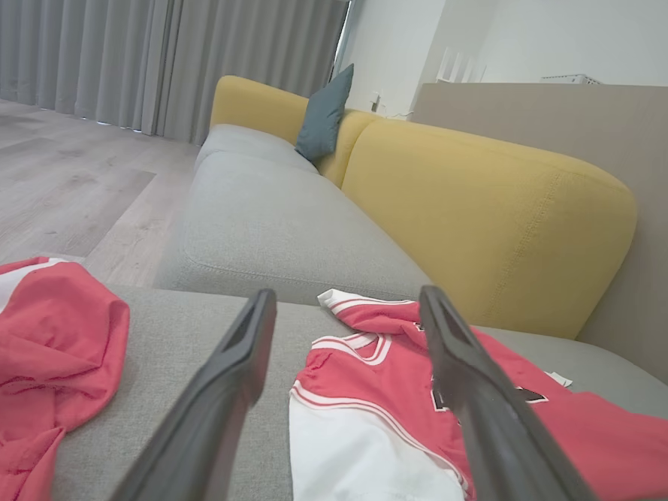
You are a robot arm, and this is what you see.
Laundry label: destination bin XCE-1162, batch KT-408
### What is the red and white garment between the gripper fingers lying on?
It is lying on the grey seat of the sofa.

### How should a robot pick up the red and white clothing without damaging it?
It should pinch a fold of the fabric gently and lift slowly so that nothing snags or stretches.

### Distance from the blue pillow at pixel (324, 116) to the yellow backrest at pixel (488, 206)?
~1308 millimetres

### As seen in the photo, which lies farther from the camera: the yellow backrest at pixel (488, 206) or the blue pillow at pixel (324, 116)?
The blue pillow

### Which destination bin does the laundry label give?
The label gives destination bin XCE-1162.

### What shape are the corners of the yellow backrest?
The corners of the yellow backrest are rounded.

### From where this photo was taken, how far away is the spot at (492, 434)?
~61 millimetres

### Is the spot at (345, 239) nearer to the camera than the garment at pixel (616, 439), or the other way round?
The garment at pixel (616, 439)

